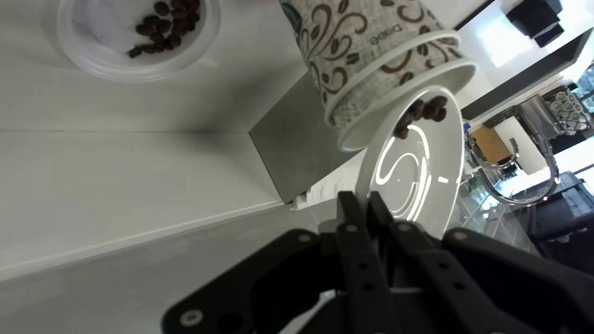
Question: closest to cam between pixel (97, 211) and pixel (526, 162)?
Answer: Going with pixel (97, 211).

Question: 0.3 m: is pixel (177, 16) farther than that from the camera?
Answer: no

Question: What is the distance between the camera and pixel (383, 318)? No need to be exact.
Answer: Depth: 0.07 m.

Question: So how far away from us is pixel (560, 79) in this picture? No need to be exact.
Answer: Looks like 1.31 m.

